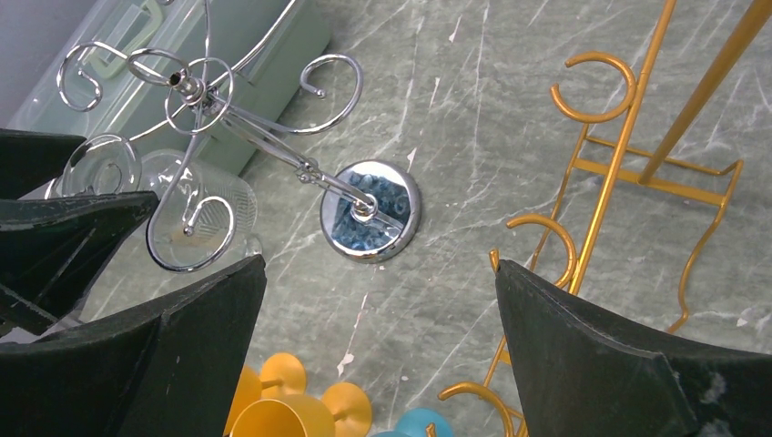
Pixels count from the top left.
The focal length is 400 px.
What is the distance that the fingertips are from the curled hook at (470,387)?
It's 36.5 centimeters.

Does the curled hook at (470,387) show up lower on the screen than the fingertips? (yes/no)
Yes.

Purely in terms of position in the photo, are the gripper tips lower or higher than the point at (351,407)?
The gripper tips are higher in the photo.

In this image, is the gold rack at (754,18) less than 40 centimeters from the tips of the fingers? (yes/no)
yes

